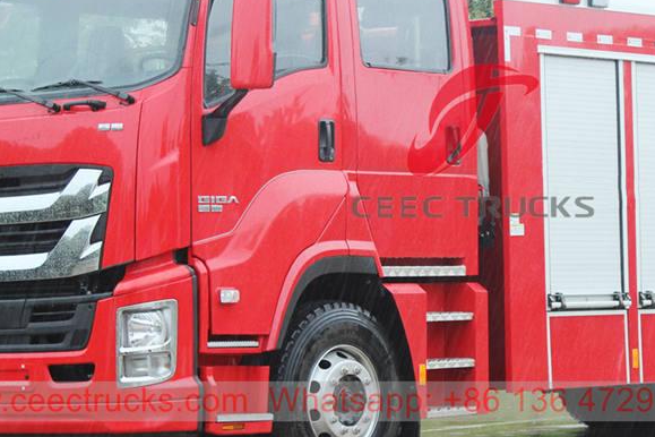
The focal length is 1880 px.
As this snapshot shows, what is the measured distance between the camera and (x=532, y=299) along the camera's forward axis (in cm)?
1200

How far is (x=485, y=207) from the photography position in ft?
39.4

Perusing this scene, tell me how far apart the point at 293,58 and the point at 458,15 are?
1513 millimetres

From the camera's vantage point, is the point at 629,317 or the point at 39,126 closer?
the point at 39,126

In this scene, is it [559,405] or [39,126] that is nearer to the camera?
[39,126]

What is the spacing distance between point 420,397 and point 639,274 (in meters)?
2.25

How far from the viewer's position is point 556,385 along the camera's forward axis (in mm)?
12172

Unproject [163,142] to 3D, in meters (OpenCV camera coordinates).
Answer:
(-0.89, -0.41, 10.25)

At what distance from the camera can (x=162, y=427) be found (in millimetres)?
10248

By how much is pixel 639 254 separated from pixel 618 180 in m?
0.53

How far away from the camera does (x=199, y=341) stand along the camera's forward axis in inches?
407

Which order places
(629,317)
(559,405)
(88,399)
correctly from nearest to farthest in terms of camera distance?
(88,399)
(629,317)
(559,405)

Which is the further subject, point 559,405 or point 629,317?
point 559,405

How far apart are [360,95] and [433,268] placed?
4.02 feet

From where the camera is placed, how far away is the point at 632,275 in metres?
12.7

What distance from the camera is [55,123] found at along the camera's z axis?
10.4 m

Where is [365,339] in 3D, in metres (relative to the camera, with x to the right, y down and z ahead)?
(0.23, 0.71, 11.10)

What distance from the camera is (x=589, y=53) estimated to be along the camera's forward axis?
41.0ft

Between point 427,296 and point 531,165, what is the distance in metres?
1.21

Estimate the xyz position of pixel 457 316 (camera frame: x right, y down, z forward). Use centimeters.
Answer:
(81, 61, 1167)

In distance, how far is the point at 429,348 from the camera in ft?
38.3

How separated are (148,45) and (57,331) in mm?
1642

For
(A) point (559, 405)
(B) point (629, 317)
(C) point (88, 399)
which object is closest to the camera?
(C) point (88, 399)
